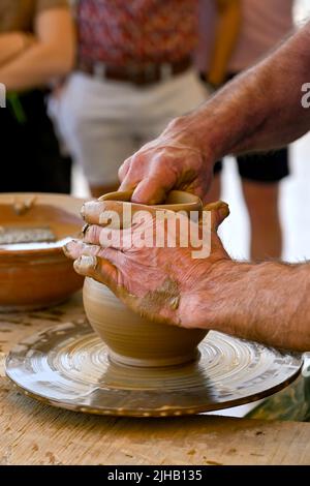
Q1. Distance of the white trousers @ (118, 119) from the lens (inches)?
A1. 131.8 in.

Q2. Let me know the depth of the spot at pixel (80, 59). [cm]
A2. 334.7 cm.

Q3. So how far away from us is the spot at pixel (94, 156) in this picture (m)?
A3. 3.404 m.

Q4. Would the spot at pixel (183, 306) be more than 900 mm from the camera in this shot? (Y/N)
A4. Y.

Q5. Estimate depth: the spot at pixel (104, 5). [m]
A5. 3.237 m.

